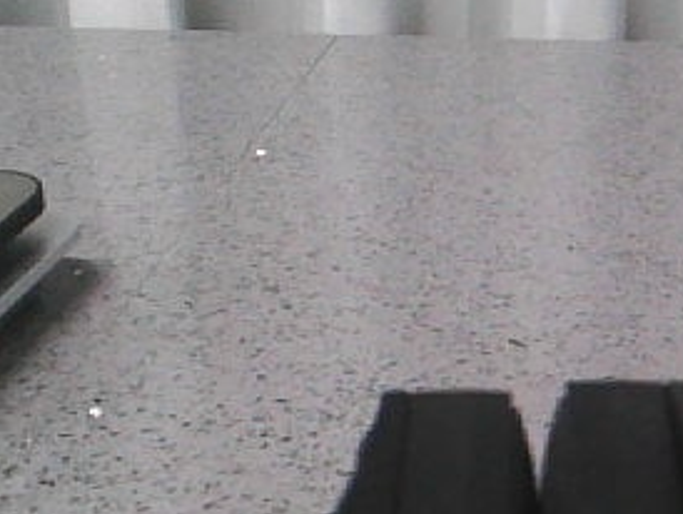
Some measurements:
- depth of the spot at pixel (305, 490)
In inches, please.
- 12.3 inches
- The spot at pixel (372, 437) and the spot at pixel (185, 128): distance in inches?
- 18.6 inches
- Straight-line distance, the spot at pixel (260, 103) to the spot at pixel (297, 218) in inches?
- 5.5 inches
- What depth would a depth sensor at the camera report for the spot at pixel (297, 218) in inches?
- 18.3 inches
- How far into the scene is the spot at pixel (88, 402), counting from the camera in inches?
- 14.0 inches
- From this vantage point, how far off is the spot at pixel (312, 1) in inches?
- 28.7 inches
- Relative to the camera, is the spot at pixel (372, 437) farther off than the spot at pixel (260, 103)? Reply YES or NO.
- NO
- distance camera the spot at pixel (185, 128)
In inches, please.
- 22.2 inches
